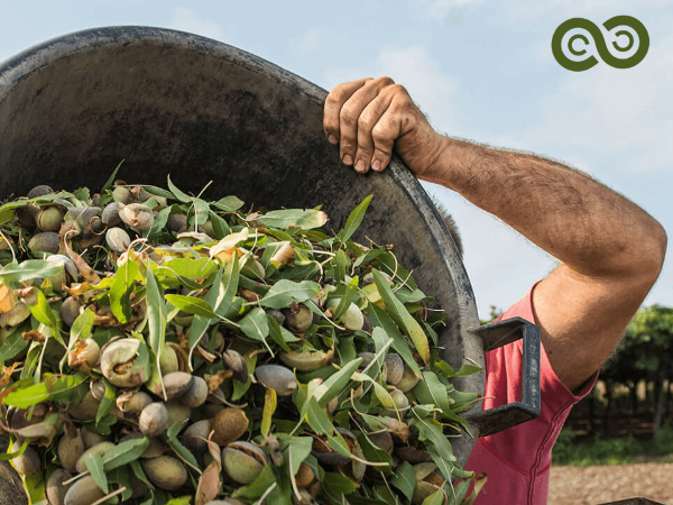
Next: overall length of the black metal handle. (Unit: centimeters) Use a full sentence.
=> The estimate for the length of the black metal handle is 12.0 centimetres.
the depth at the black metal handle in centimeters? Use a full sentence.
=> From the viewpoint of this photo, the black metal handle is 102.7 centimetres away.
